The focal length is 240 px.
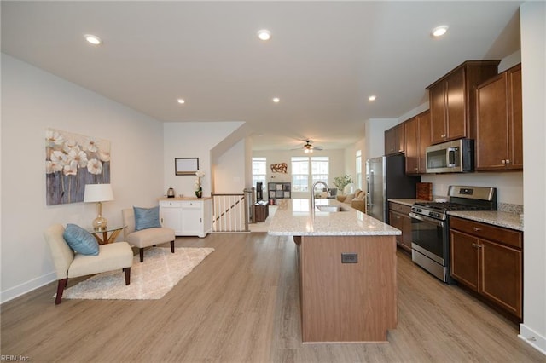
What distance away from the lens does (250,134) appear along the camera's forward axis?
22.7ft

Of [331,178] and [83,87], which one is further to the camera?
[331,178]

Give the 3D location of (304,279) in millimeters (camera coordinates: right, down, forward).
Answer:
(243, 761, 1839)

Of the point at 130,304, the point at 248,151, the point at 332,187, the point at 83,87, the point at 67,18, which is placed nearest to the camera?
the point at 67,18

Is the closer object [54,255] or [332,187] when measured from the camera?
[54,255]

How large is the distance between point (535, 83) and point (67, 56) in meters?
4.37

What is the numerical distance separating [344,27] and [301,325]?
2.64m

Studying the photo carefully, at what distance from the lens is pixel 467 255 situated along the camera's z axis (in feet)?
8.17

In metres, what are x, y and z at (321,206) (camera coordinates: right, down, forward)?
(0.70, 0.37, 3.43)

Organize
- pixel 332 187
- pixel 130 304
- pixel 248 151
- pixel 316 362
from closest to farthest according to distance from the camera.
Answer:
pixel 316 362, pixel 130 304, pixel 248 151, pixel 332 187

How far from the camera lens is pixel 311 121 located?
5.50 m

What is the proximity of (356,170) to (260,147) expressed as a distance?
14.3 feet

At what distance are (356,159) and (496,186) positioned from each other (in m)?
7.00

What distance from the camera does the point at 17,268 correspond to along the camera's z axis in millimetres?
2643

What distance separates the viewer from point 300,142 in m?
9.04

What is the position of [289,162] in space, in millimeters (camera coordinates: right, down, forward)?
(852, -983, 12078)

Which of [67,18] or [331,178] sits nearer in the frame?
[67,18]

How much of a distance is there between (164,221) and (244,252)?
2241 millimetres

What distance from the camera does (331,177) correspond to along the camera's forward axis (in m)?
11.9

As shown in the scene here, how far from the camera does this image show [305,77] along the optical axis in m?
3.16

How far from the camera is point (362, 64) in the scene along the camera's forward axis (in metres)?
2.79

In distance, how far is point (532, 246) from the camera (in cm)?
181

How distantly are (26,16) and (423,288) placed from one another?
4.64 m
